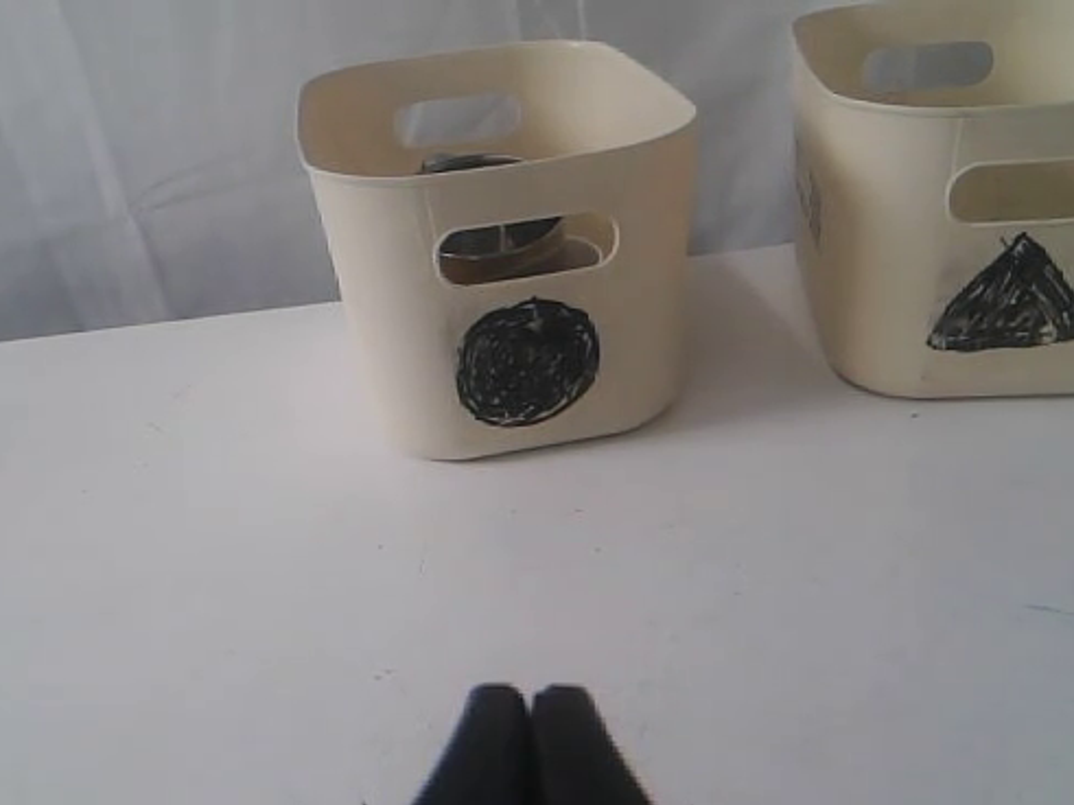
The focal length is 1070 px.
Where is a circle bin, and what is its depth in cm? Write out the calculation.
Position in the image: (491, 362)
Edge pixels: (337, 273), (688, 222)
Size in pixels = √((688 − 337)² + (273 − 222)²) = 355 px
True size ≈ 15.8 cm
Depth = focal length × true size / size in pixels = 1070 × 15.8 / 355 = 47.6 cm
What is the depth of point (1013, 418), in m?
0.514
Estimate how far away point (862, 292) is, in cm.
50.9
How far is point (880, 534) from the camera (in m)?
0.446
